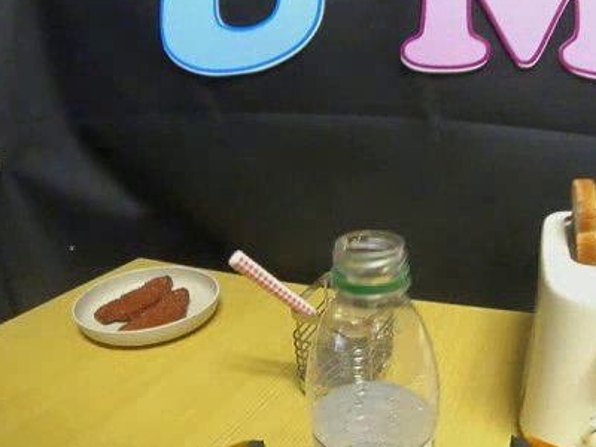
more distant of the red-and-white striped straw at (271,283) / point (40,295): point (40,295)
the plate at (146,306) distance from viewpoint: 61.1 cm
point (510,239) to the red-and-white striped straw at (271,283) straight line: 37.0 cm
